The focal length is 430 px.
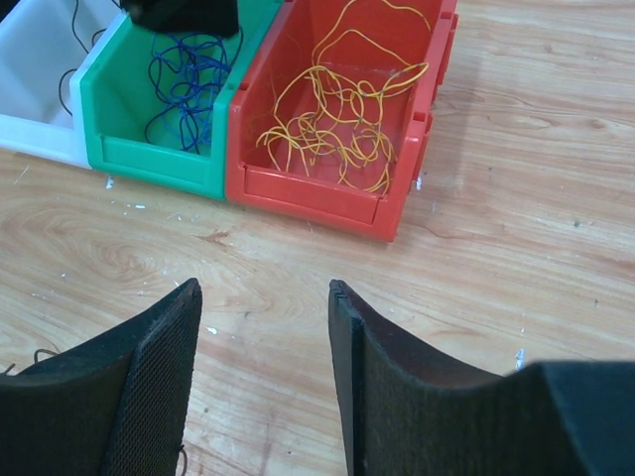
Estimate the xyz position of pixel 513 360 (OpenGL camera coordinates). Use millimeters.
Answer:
(115, -72, -261)

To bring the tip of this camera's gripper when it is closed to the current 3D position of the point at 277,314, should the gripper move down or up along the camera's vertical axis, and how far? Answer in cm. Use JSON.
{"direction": "down", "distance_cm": 3.3}

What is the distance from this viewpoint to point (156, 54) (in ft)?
1.137

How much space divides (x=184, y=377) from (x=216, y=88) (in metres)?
0.319

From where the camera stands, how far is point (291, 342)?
0.909 feet

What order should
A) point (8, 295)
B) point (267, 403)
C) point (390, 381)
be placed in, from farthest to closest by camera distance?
point (8, 295) → point (267, 403) → point (390, 381)

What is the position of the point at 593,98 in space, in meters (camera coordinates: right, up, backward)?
(0.211, 0.107, -0.341)

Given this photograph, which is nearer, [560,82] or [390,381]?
[390,381]

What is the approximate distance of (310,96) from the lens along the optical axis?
0.364m

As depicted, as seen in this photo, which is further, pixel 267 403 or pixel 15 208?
pixel 15 208

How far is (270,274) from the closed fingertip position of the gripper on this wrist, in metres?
0.153

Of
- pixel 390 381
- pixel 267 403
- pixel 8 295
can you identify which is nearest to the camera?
pixel 390 381

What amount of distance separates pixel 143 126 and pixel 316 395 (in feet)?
0.860

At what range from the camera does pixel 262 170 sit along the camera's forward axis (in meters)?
0.282

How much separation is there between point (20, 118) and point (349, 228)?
290 millimetres

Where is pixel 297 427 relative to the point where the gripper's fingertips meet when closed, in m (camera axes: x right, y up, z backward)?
(0.006, -0.095, -0.106)

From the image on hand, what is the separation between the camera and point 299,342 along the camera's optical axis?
277 millimetres

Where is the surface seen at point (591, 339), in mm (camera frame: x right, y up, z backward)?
(161, -60, -263)

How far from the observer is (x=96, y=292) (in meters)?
0.306

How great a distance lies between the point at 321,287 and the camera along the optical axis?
0.960 ft

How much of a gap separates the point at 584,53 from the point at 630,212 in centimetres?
15.0

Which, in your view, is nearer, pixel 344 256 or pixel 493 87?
pixel 344 256

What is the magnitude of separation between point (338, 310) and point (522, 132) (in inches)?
11.03

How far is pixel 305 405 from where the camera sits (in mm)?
259

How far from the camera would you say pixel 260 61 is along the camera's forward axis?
0.930 ft

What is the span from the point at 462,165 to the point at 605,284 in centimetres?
11.9

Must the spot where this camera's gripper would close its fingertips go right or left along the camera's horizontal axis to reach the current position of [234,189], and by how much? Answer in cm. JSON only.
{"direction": "left", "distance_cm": 3.9}
